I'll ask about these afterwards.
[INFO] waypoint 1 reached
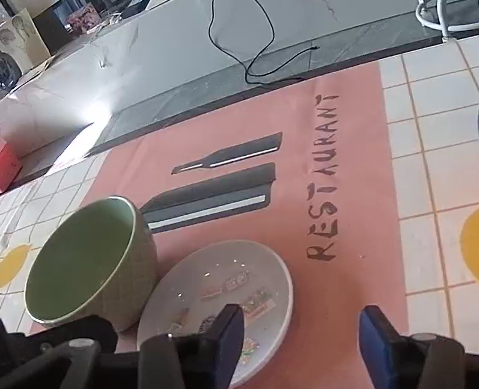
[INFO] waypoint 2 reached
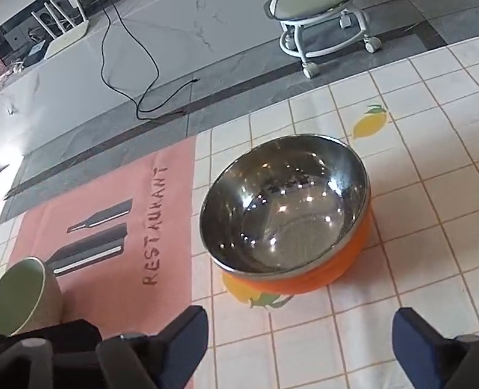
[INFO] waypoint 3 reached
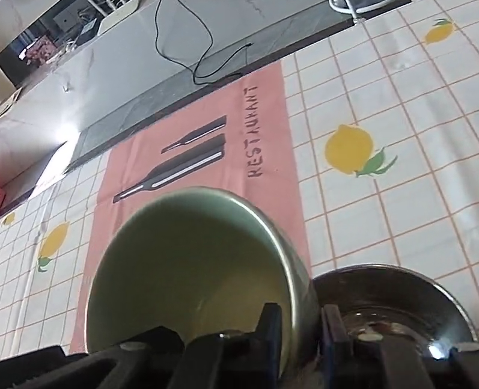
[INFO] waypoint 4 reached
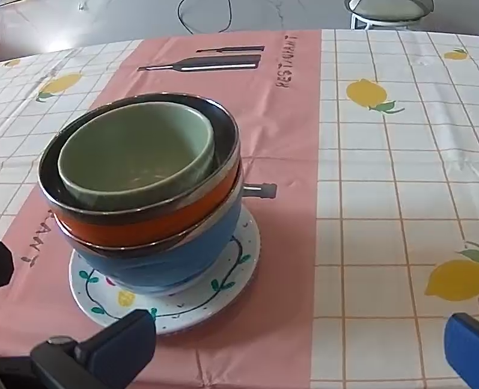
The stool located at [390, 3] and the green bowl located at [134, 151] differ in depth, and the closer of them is the green bowl.
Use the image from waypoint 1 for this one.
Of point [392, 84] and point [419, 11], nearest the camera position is point [392, 84].
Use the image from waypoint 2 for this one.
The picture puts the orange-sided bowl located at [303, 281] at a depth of 28 cm.
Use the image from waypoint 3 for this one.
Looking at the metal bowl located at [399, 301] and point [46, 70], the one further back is point [46, 70].
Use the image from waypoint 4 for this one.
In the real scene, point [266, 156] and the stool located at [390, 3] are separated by 107 cm, point to point.
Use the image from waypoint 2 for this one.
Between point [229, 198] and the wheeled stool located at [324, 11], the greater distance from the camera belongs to the wheeled stool located at [324, 11].
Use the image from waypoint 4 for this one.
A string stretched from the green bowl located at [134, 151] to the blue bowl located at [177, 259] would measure 8 cm.
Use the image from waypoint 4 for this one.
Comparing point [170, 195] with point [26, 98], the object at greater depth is point [26, 98].
